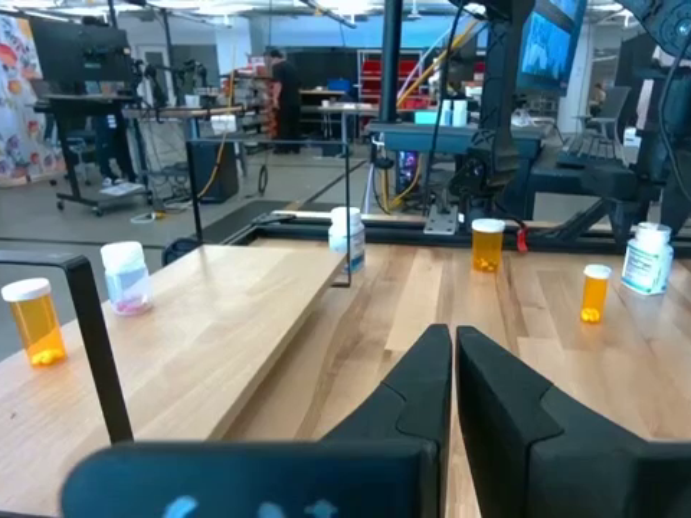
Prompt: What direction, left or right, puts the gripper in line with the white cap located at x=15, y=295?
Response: left

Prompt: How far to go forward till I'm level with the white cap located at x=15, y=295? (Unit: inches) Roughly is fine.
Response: 8 in

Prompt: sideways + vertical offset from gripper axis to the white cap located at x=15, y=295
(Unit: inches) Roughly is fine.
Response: 12 in left, then 3 in down

